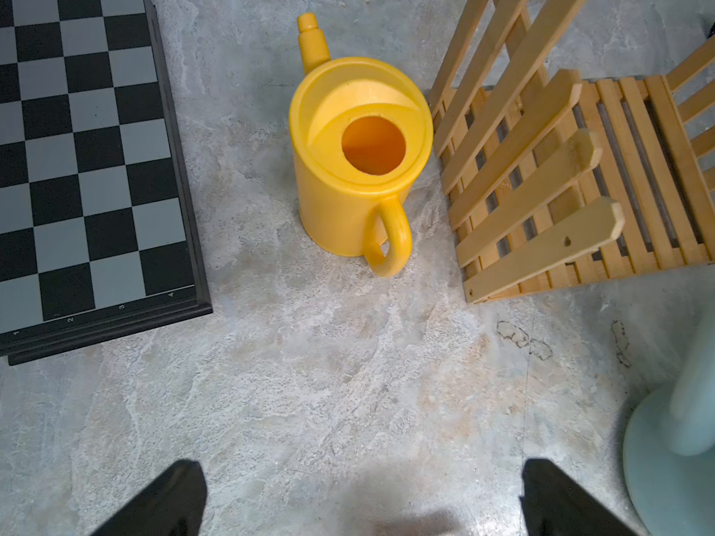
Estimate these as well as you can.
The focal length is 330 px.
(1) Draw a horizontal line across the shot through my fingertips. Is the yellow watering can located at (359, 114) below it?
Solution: no
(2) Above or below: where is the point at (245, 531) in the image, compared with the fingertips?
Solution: below
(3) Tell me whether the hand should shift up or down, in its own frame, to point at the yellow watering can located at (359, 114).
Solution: up
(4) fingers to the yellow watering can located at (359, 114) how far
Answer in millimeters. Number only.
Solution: 195
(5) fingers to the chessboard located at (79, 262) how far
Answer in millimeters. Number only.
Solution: 276
